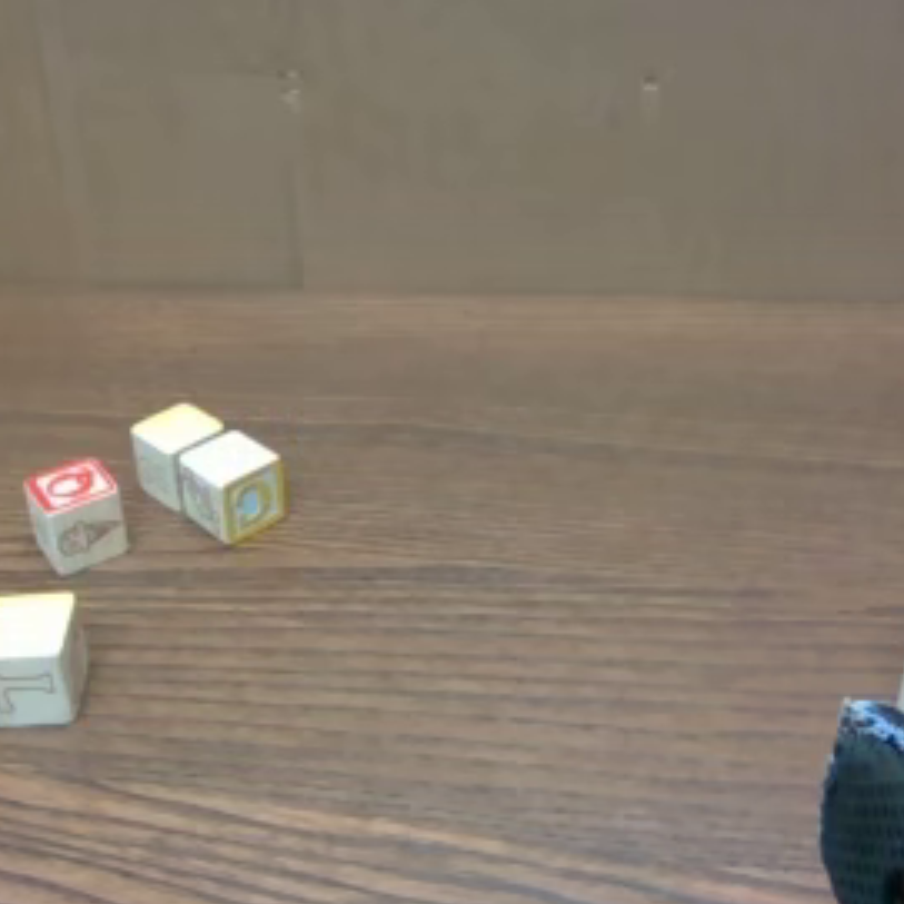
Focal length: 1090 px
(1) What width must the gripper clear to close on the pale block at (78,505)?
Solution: About 0.035 m
